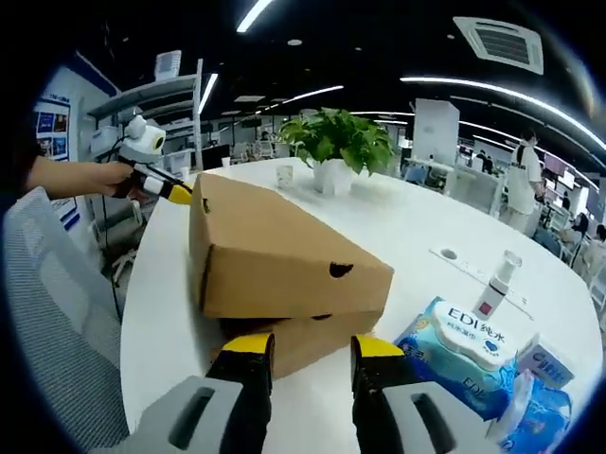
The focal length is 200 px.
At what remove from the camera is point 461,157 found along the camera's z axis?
378.0 centimetres

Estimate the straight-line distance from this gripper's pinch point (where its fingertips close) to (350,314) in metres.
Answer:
0.040

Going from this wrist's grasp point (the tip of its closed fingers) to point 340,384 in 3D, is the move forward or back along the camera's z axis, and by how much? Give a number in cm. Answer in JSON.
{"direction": "forward", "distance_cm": 3.1}

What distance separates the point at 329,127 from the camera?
0.526 m

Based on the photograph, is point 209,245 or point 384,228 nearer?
point 209,245

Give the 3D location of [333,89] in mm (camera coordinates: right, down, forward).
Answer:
(566, -4233, 4295)

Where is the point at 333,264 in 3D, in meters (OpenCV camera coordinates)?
(0.013, 0.013, 0.121)

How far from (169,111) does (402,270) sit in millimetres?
3802

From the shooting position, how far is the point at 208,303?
84mm

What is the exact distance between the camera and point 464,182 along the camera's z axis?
1314mm

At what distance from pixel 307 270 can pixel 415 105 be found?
19.665 feet

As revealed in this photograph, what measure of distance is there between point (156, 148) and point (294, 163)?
1243mm

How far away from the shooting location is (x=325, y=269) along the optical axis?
0.118m

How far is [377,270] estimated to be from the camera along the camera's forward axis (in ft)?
0.492

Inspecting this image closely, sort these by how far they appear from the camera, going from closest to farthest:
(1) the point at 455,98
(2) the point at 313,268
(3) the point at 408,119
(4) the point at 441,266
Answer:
(2) the point at 313,268
(4) the point at 441,266
(1) the point at 455,98
(3) the point at 408,119

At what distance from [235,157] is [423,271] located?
591.2cm

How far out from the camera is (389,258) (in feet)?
1.142

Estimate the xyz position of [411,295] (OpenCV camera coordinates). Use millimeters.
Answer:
(145, 78, 264)

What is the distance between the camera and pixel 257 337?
0.099 meters

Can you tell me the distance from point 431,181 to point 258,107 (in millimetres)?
5538

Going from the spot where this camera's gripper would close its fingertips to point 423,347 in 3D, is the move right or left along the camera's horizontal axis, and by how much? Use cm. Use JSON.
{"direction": "right", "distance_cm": 8.3}

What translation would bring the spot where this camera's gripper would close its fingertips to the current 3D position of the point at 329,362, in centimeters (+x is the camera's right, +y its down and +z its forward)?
(0.6, 6.9, 5.3)

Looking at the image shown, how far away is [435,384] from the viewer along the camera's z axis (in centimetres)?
5.2

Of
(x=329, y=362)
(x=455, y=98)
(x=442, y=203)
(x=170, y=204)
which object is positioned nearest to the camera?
(x=329, y=362)

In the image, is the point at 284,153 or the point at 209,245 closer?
the point at 209,245

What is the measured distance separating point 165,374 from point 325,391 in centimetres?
17.5

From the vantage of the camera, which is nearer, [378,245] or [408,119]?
[378,245]
